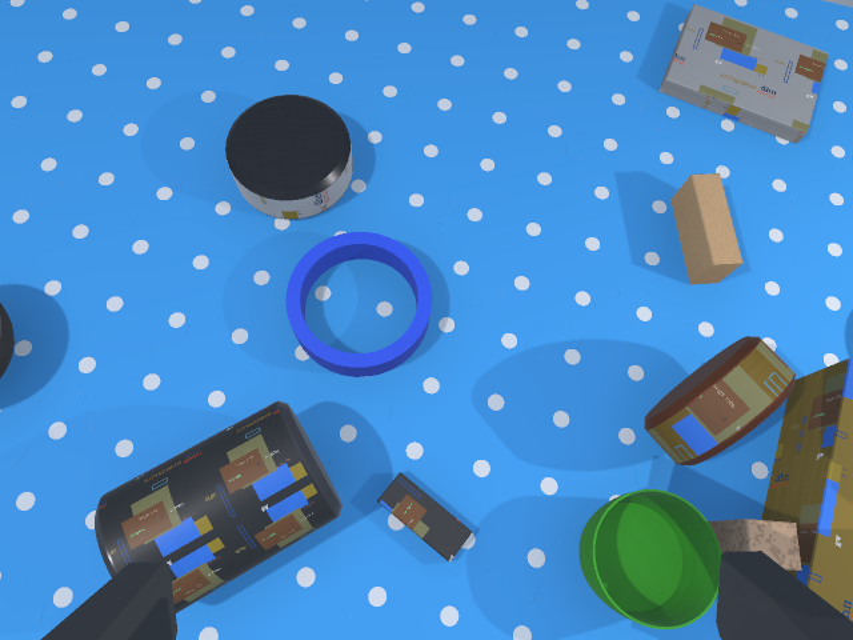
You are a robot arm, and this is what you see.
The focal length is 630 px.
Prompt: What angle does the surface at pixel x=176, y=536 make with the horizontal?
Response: roughly 13 degrees

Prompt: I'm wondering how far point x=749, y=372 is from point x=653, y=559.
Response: roughly 5.1 in

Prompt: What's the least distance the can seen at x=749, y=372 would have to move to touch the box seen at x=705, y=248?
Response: roughly 2.2 in

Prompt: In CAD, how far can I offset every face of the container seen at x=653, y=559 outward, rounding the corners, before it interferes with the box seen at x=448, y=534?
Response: roughly 2.5 in

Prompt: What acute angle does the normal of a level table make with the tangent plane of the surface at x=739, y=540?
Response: roughly 0 degrees

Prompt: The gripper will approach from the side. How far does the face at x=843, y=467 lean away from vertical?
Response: roughly 90 degrees

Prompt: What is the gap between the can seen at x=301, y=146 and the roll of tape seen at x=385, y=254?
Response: roughly 1.2 in

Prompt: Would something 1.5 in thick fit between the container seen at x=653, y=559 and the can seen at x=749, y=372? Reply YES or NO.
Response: NO

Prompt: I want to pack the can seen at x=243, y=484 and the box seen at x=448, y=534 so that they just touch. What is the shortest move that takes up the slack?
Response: roughly 0.9 in

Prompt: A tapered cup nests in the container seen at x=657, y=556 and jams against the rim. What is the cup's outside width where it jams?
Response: roughly 2.7 in

